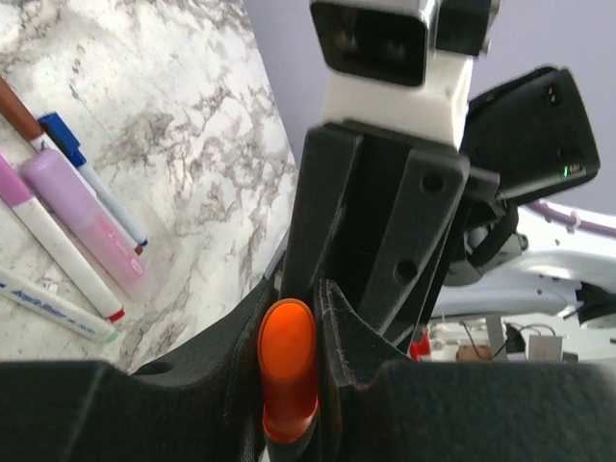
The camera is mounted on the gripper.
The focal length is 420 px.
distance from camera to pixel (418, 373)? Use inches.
1.3

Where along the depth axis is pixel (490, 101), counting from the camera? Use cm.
22.0

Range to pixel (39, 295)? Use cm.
22.1

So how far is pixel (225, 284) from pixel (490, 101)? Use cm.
29.7

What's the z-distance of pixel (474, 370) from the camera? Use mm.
33

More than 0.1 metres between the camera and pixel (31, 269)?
Yes.

